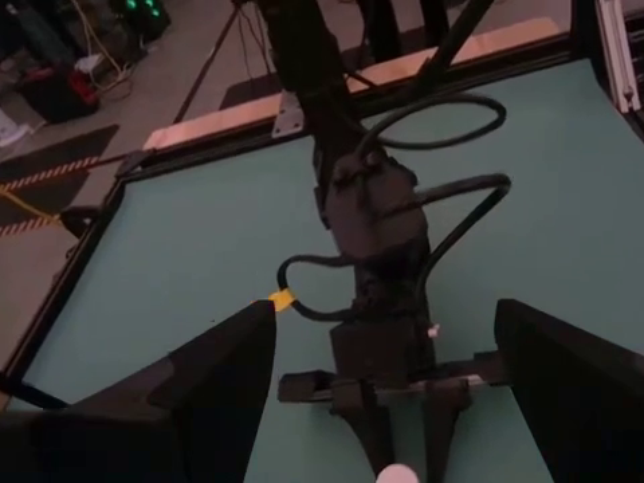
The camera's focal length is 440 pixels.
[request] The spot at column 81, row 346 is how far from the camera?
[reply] Maybe 528 mm.
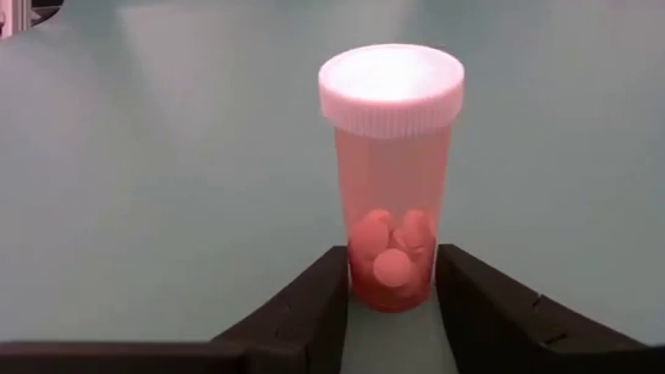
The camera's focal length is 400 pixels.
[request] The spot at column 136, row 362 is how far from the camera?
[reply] Maybe 35 mm.
